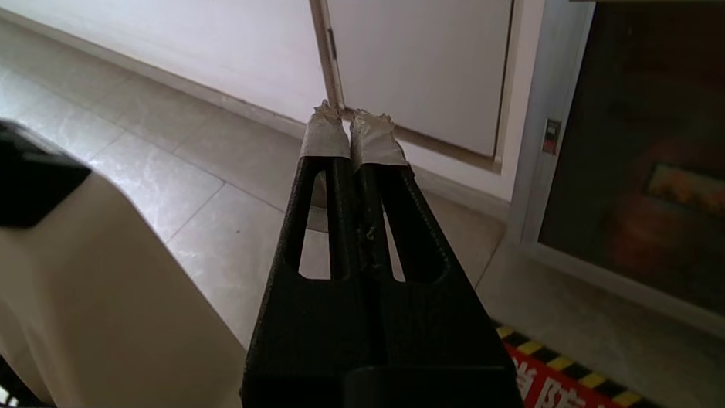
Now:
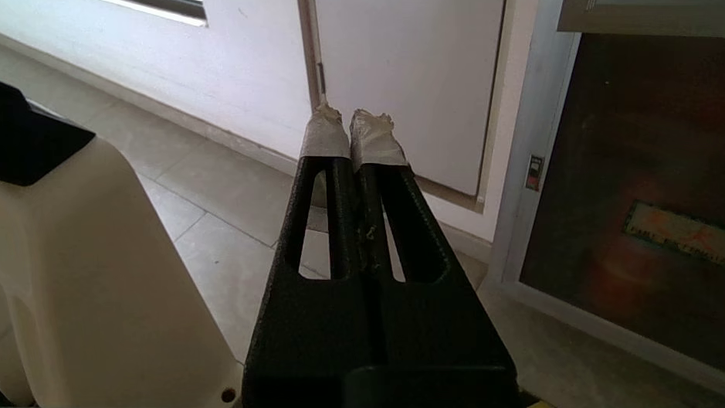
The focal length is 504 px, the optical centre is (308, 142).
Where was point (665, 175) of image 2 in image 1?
[687, 135]
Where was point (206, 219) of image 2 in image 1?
[225, 189]
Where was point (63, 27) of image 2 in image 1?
[71, 2]
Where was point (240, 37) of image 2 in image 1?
[247, 6]
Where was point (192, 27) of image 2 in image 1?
out of view
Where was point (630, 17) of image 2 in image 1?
out of view
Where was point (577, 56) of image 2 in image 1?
[592, 23]
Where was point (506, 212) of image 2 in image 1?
[523, 175]
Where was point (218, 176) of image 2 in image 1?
[235, 146]
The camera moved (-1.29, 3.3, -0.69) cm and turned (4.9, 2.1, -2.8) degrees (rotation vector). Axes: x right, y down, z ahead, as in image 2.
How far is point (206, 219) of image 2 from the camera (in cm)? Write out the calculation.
Match in image 1: (225, 189)
Lens distortion: small
With the camera's turn undone = (225, 189) rotated by (-4.9, -2.1, 2.8) degrees = (202, 229)
Parallax in y = 229 - 219 = 10 px
Pixels from centre = 229 - 142 = 87 px
Depth = (focal length × move down - pixels from centre × move ahead) / parallax = (504 × 3.3 - 87 × (-0.69)) / 10 = (1663.2 - (-60.03)) / 10 = 1723.23 / 10 = 172.3 cm
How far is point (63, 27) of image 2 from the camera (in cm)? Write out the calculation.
Match in image 1: (71, 2)
Lens distortion: small
With the camera's turn undone = (71, 2) rotated by (-4.9, -2.1, 2.8) degrees = (59, 34)
Parallax in y = 34 - 27 = 7 px, too small to triangulate
Depth ≈ 237.4 cm
